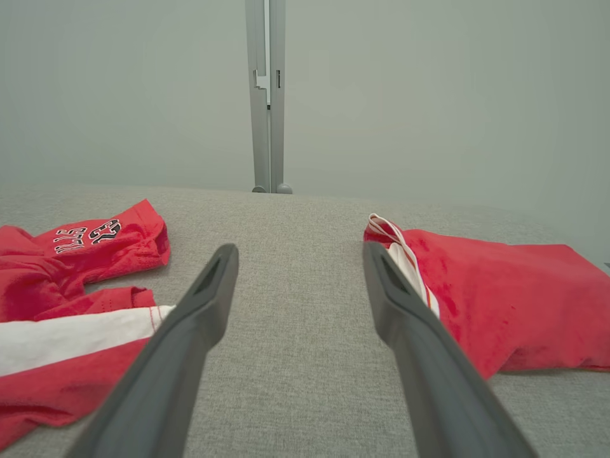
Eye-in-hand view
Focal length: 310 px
- Which one's nearer, the folded garment at pixel (x=518, y=299) or the surface at (x=65, y=104)?
1: the folded garment at pixel (x=518, y=299) 2: the surface at (x=65, y=104)
- 1: the folded garment at pixel (x=518, y=299)
- Going by depth from the camera, is the surface at (x=467, y=107) the nearer one relative to the surface at (x=314, y=204)?
1: Yes 2: No
- 2: No
- Compute the depth of the surface at (x=380, y=34) in camera coordinates.
1: 1291 mm 2: 619 mm
- 2: 619 mm
- Need depth of the surface at (x=499, y=224) from the camera.
1: 1958 mm 2: 426 mm 3: 708 mm 4: 1177 mm
- 2: 426 mm
- The folded garment at pixel (x=518, y=299) and the surface at (x=314, y=204): distance?
1: 254 mm 2: 135 mm
- 1: 254 mm
- I'd like the distance from the camera to the surface at (x=341, y=137).
1: 730 mm 2: 2897 mm 3: 1455 mm 4: 5770 mm
- 1: 730 mm
